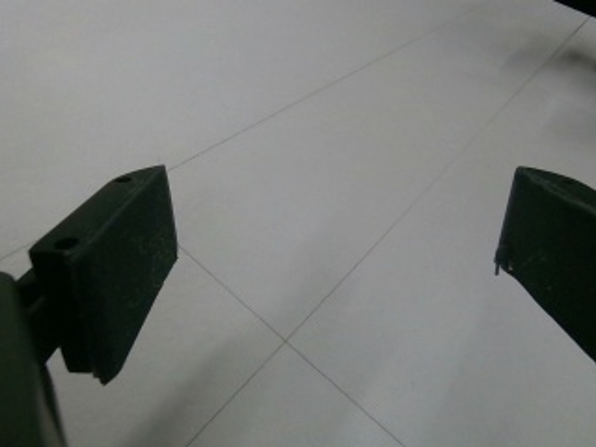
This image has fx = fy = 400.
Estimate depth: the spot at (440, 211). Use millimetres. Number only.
194

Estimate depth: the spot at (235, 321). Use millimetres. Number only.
135

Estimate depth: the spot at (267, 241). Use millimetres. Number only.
160

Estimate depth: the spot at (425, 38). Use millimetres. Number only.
336

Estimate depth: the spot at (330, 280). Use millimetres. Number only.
154

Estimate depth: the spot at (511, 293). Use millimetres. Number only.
168

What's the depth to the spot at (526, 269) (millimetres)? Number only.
90

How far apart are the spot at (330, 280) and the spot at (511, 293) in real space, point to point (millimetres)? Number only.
80

